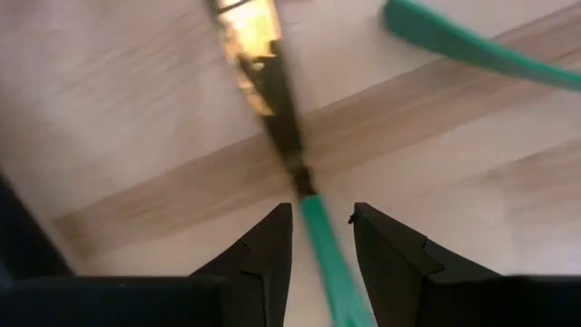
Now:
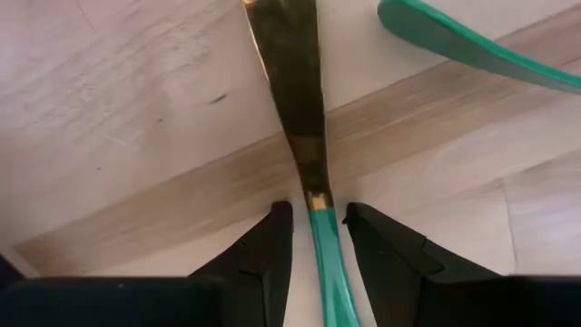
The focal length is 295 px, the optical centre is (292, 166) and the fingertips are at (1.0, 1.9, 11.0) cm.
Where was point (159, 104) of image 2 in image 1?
[194, 90]
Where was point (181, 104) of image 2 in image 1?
[212, 92]
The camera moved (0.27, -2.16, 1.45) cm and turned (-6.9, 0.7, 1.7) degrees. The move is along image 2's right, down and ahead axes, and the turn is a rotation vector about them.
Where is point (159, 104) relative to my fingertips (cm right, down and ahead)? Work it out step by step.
In image 1: (194, 90)
Lens distortion: small
Without the rotation = (194, 90) rotated by (6.9, -0.7, -1.7) degrees = (183, 53)
Disparity in y = 53 - 104 = -51 px
Pixels from centre = 53 - 166 = -113 px
Depth = (focal length * move down - pixels from centre * move ahead) / disparity = (295 * (-2.16) - (-113) * 1.45) / (-51) = (-637.2 - (-163.85)) / (-51) = -473.35 / (-51) = 9.3 cm
Right of the camera = (x - centre x) * depth / focal length = (159 - 292) * 9.3 / 295 = -4.2 cm
Down from the camera = (y - centre y) * depth / focal length = (104 - 166) * 9.3 / 295 = -2.0 cm
From the fingertips = (right, down, depth) - fingertips = (-4.2, -2.0, 9.3) - (1.0, 1.9, 11.0) = (-5.2, -3.9, -1.7) cm
Would the fingertips close on that exact spot? no
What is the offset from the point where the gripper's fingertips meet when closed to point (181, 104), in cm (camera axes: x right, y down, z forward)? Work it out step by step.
In image 1: (212, 92)
Lens distortion: small
Without the rotation = (212, 92) rotated by (6.9, -0.7, -1.7) degrees = (202, 55)
Disparity in y = 55 - 104 = -49 px
Pixels from centre = 55 - 166 = -111 px
Depth = (focal length * move down - pixels from centre * move ahead) / disparity = (295 * (-2.16) - (-111) * 1.45) / (-49) = (-637.2 - (-160.95)) / (-49) = -476.25 / (-49) = 9.7 cm
Right of the camera = (x - centre x) * depth / focal length = (181 - 292) * 9.7 / 295 = -3.6 cm
Down from the camera = (y - centre y) * depth / focal length = (104 - 166) * 9.7 / 295 = -2.0 cm
From the fingertips = (right, down, depth) - fingertips = (-3.6, -2.0, 9.7) - (1.0, 1.9, 11.0) = (-4.6, -3.9, -1.3) cm
Would the fingertips close on that exact spot? no
